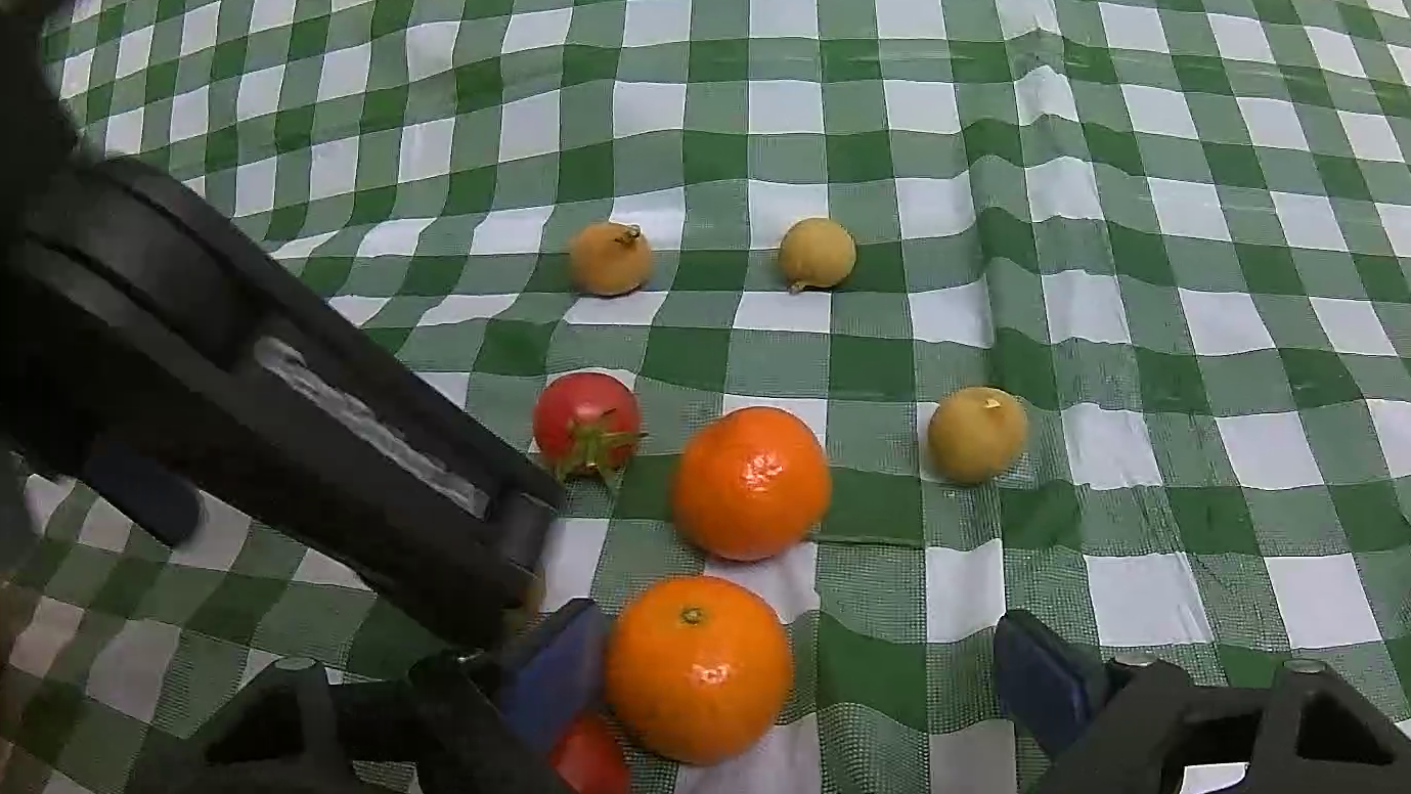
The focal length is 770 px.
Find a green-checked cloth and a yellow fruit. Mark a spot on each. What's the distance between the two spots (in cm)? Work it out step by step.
Green-checked cloth: at (1206, 97), depth ~ 29.8 cm
Yellow fruit: at (978, 430), depth ~ 20.7 cm
Offset in the image plane ~ 21.1 cm
Depth offset = 29.8 - 20.7 = 9.1 cm
Distance = sqrt(offset in the image plane**2 + depth offset**2) = sqrt(21.1**2 + 9.1**2) = 23.0 cm
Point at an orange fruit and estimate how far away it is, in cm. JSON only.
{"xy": [700, 660], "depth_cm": 14.0}
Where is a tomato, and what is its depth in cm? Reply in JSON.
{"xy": [586, 415], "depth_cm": 20.3}
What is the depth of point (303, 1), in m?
0.317
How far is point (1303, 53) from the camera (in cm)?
29.7
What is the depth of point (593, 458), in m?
0.204
